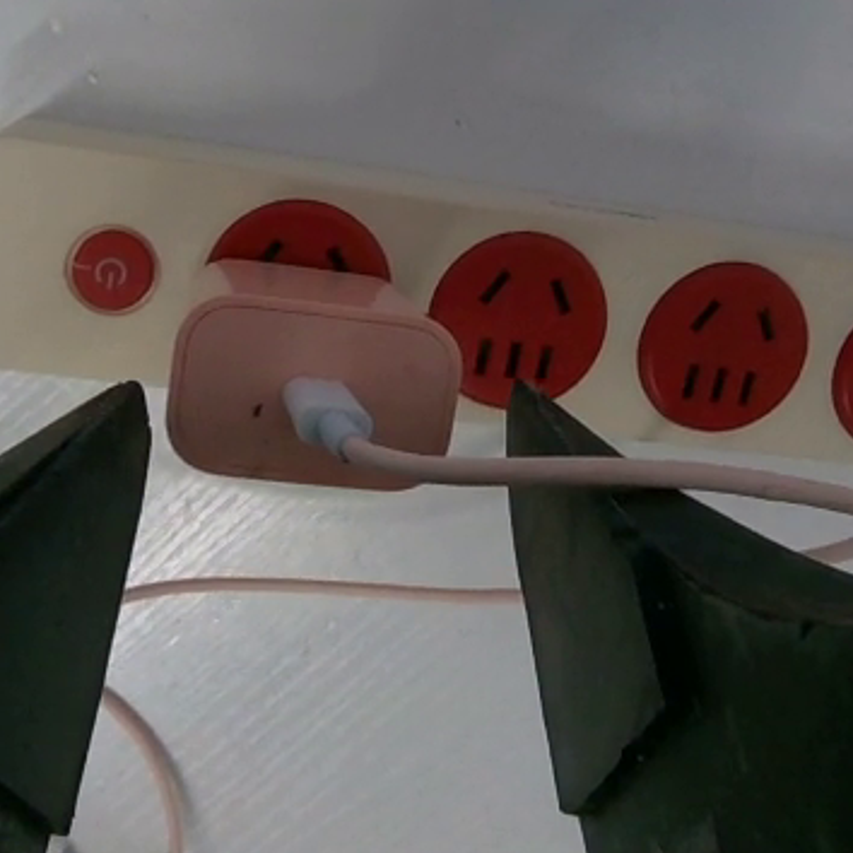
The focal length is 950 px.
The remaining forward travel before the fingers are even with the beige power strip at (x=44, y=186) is 45 mm.
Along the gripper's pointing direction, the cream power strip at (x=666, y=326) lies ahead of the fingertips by 39 mm.
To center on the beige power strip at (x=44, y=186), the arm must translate left.
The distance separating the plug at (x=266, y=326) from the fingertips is 20 mm.
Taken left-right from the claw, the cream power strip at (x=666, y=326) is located 69 mm right.
